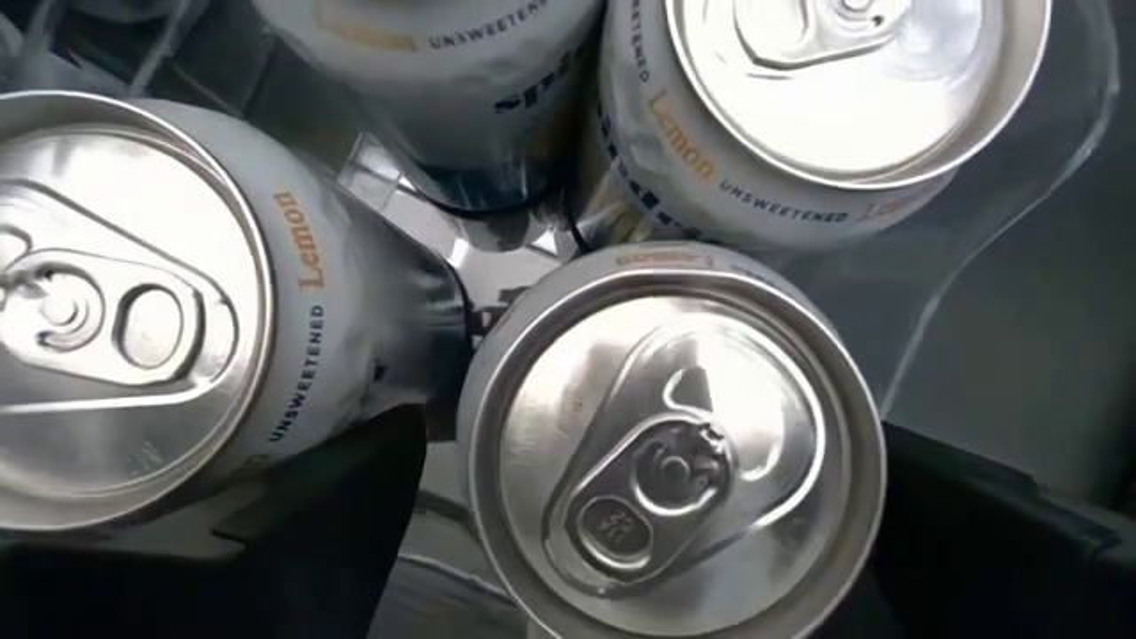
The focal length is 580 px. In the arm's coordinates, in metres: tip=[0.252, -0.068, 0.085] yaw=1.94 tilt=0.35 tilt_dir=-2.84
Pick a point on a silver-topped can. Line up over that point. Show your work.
Silver-topped can: at (673, 465)
Going straight down, the gripper lands at: (625, 423)
Gap right in the image ≈ 0.002 m
Gap up in the image ≈ 0.002 m
Image right, in the arm's axes = (cos(yaw), sin(yaw)) = (cos(1.94), sin(1.94)) = (-0.361, 0.933)
Image up, in the arm's axes = (-sin(yaw), cos(yaw)) = (-0.933, -0.361)
Move = gap right × image right + gap up × image up = 0.002 × (-0.361, 0.933) + 0.002 × (-0.933, -0.361) = (-0.003, 0.001) m
Target = tip + move = (0.252, -0.068) + (-0.003, 0.001) = (0.249, -0.067) m
Distance to move = √((-0.003)² + 0.001²) = 0.003 m
Lined up already (within 0.02 m)? 0.003 < 0.02, so yes
